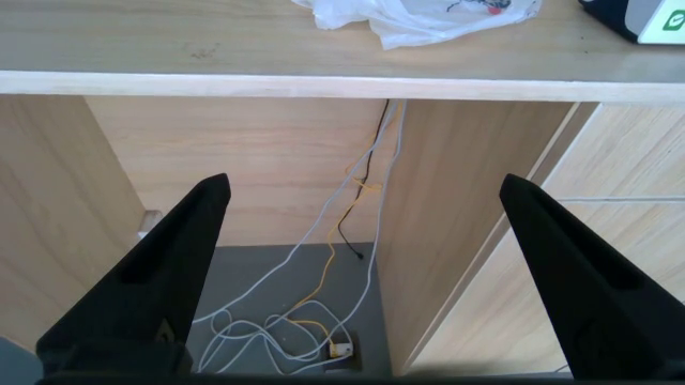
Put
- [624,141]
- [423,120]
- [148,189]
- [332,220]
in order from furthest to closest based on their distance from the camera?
[332,220] → [148,189] → [423,120] → [624,141]

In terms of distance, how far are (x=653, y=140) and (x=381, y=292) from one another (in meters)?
0.88

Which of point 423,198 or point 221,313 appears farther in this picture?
point 221,313

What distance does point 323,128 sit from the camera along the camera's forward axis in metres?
0.89

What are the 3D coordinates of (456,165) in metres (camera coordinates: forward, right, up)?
(0.571, 0.194, 0.058)

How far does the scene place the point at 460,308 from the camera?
601mm

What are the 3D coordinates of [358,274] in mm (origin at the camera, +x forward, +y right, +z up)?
(1185, 70, -246)

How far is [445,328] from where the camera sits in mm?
660

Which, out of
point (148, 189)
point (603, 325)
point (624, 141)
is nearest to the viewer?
point (603, 325)

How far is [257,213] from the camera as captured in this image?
1126mm

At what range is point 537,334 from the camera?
69.7 centimetres

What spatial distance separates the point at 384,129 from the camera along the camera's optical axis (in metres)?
0.88

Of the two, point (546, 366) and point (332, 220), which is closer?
point (546, 366)

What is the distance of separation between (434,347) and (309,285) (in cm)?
51.3

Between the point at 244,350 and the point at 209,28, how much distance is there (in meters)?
0.95

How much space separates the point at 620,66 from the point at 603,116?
0.04 m

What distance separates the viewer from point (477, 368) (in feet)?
2.79

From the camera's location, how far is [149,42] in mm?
291

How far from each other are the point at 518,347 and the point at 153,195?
1029 millimetres

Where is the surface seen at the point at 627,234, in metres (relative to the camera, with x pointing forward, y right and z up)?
(0.555, 0.465, -0.053)

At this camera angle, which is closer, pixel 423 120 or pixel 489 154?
pixel 489 154

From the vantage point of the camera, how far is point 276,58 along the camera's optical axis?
28.6cm

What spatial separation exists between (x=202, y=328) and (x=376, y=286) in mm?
553
